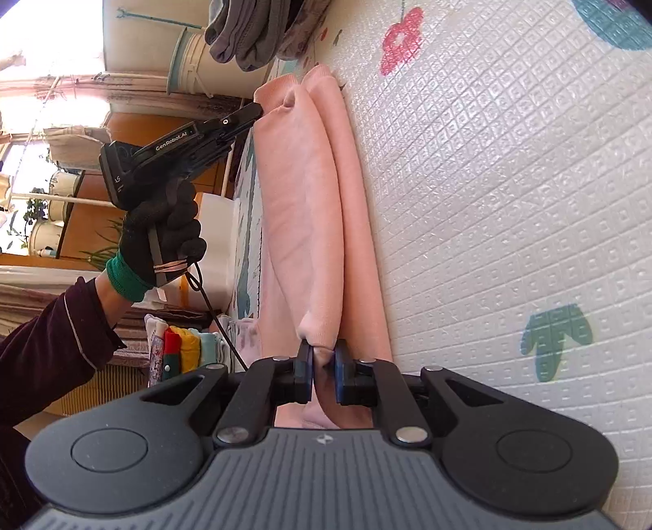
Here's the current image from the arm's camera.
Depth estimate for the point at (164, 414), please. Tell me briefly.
Depth: 0.058 meters.
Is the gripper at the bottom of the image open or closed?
The gripper is closed on the pink fabric.
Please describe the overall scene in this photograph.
A gripper in the foreground holds a folded piece of pink fabric above a pale, quilted-looking surface decorated with colourful shapes. On the left, a person wearing a dark glove and a dark purple sleeve holds another black device near the far end of the fabric. Other folded textiles and a brightly lit window area appear in the background.
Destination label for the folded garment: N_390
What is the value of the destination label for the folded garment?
N_390
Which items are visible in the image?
Pink fabric, patterned mat, black gripper, gloved hand, handheld black device, cable, folded textiles, curtains
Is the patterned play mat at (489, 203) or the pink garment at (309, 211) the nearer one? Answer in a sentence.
I'd say the patterned play mat.
